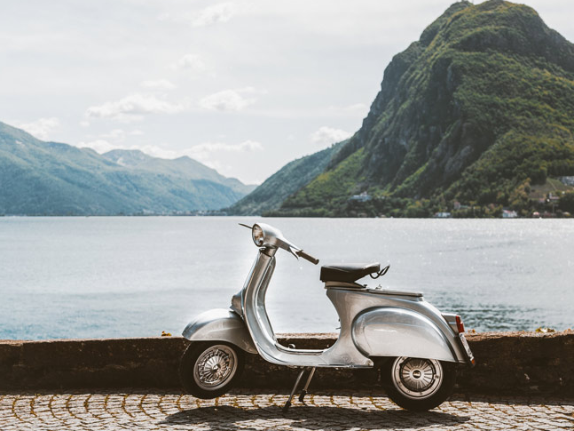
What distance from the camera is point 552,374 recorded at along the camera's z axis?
632 centimetres

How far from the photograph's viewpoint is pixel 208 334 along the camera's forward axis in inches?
236

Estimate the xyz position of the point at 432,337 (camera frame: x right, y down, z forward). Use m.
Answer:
(1.08, 0.90, 5.70)

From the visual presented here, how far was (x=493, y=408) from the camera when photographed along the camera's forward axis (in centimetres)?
602

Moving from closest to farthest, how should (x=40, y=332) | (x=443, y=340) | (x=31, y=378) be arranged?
(x=443, y=340), (x=31, y=378), (x=40, y=332)

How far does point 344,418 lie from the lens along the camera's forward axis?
18.6 ft

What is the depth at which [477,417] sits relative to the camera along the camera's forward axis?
569 centimetres

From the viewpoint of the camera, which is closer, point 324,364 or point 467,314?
point 324,364

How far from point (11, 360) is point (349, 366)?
3067mm

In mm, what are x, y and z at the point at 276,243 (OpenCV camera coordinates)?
(-81, 212, 5962)

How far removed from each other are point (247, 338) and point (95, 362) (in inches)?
63.8

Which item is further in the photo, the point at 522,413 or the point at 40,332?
the point at 40,332

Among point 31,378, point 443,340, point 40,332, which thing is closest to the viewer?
point 443,340

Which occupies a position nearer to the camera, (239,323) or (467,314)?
(239,323)

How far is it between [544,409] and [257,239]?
8.53 ft

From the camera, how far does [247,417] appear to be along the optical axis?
567 cm

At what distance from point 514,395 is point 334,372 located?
59.4 inches

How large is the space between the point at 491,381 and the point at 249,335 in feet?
6.87

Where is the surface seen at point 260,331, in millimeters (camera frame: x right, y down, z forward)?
(-206, 901, 6006)

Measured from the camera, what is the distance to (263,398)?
6.38 metres

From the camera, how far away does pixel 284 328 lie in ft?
110

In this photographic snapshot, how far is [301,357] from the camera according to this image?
5867 mm

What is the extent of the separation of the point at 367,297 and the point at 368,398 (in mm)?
1035
